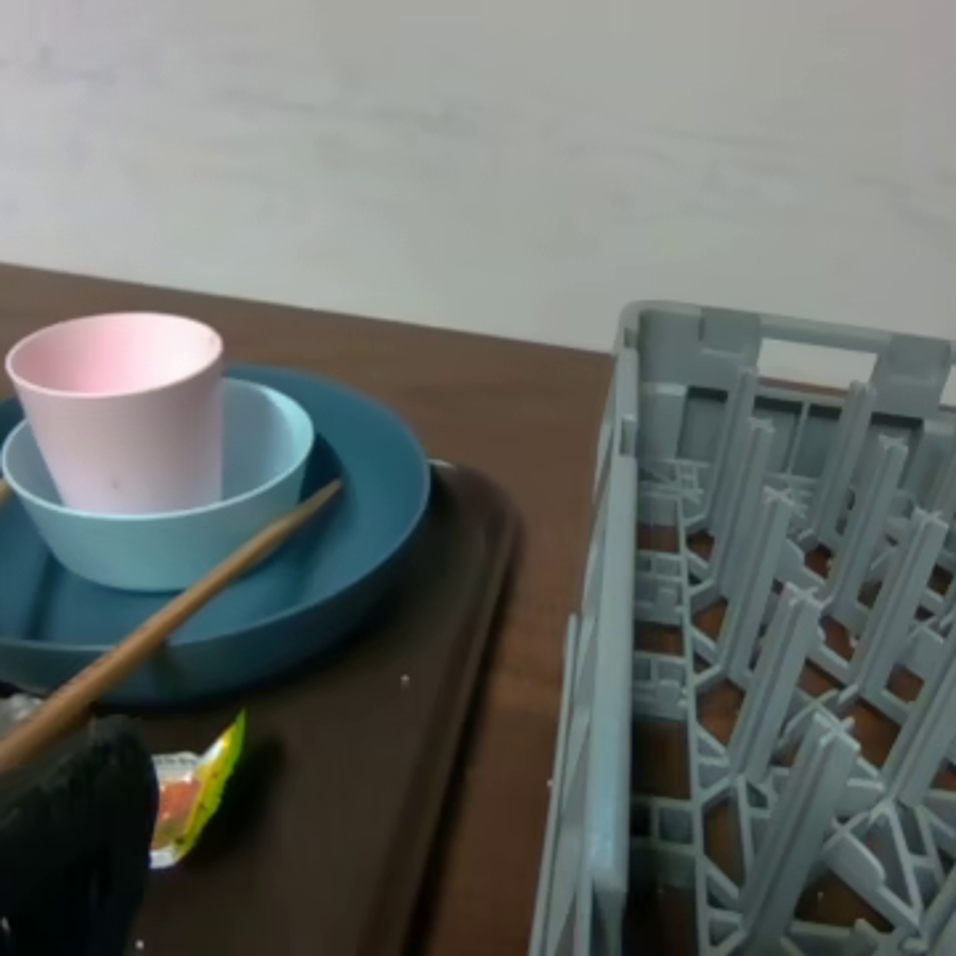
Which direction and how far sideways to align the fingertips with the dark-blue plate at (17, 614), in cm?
20.7 cm left.

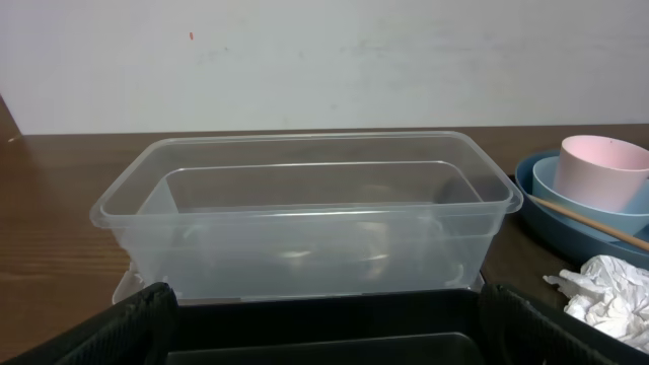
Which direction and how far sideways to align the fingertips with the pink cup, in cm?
25.2 cm right.

